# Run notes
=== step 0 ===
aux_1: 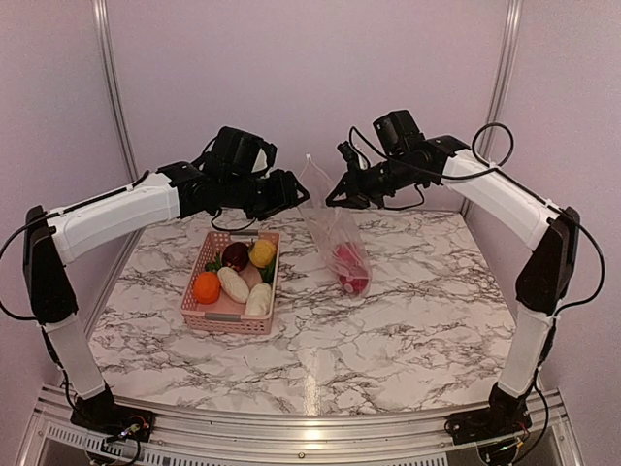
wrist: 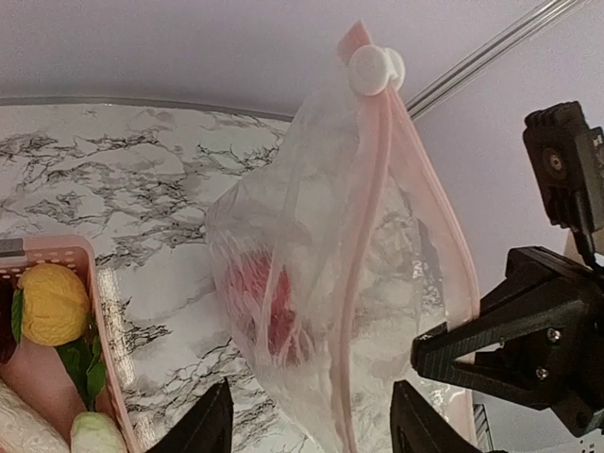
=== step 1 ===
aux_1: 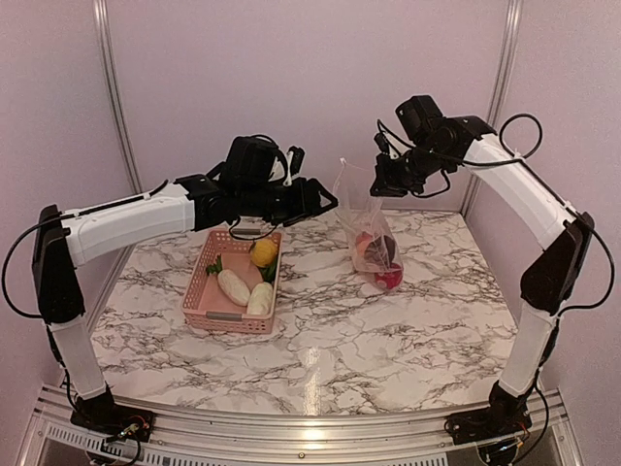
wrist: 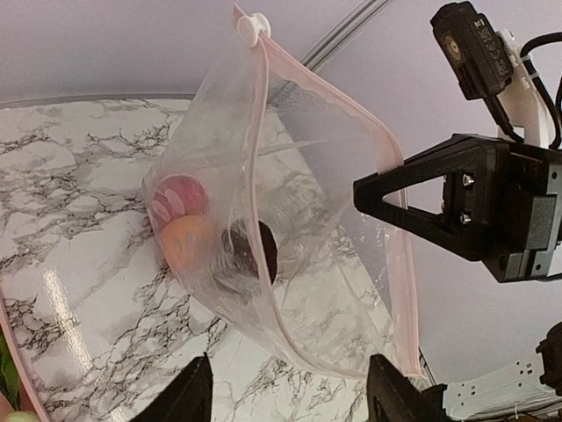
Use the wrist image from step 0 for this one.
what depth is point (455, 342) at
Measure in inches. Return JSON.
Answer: {"result_in": 4.7}
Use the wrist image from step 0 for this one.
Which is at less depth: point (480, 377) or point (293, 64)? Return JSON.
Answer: {"result": "point (480, 377)"}
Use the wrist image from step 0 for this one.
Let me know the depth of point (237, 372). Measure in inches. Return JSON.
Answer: {"result_in": 13.6}
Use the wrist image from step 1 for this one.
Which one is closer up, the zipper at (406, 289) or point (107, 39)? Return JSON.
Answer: {"result": "zipper at (406, 289)"}
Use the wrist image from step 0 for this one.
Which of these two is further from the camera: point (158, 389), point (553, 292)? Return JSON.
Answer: {"result": "point (158, 389)"}
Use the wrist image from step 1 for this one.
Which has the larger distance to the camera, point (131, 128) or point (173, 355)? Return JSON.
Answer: {"result": "point (131, 128)"}
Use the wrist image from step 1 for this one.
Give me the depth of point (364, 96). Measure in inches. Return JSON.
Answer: {"result_in": 23.9}
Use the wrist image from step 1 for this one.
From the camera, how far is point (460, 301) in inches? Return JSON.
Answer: {"result_in": 22.5}
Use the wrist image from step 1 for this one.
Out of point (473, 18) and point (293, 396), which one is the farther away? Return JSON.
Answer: {"result": "point (293, 396)"}
